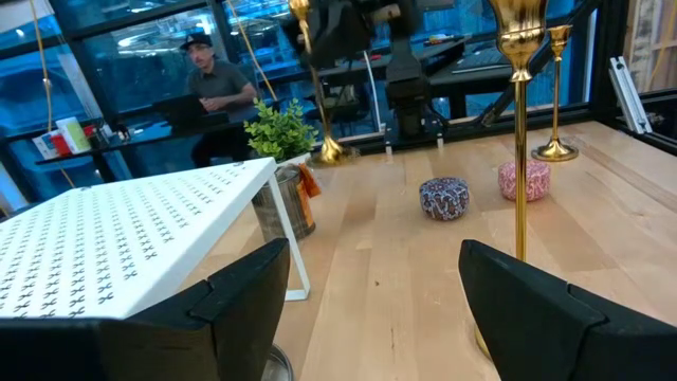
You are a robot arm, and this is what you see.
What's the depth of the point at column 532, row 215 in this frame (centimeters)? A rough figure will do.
42
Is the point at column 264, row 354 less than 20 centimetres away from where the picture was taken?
Yes
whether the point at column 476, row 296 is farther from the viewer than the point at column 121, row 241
No
